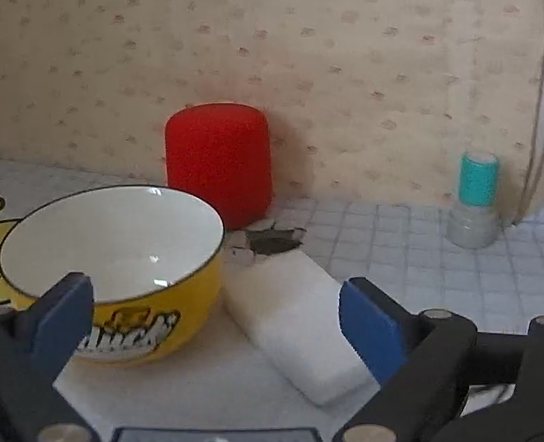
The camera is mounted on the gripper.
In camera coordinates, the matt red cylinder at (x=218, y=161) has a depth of 35.5 centimeters.
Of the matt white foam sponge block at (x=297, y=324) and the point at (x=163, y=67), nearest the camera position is the matt white foam sponge block at (x=297, y=324).
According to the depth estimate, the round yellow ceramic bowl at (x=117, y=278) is 28.8 centimeters from the camera.
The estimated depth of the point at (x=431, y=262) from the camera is 33.8 centimeters.
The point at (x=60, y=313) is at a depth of 10.4 centimeters.
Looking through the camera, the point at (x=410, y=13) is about 33.1 centimeters away.
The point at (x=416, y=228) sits 37.8 centimeters from the camera.
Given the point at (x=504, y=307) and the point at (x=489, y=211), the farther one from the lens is the point at (x=489, y=211).
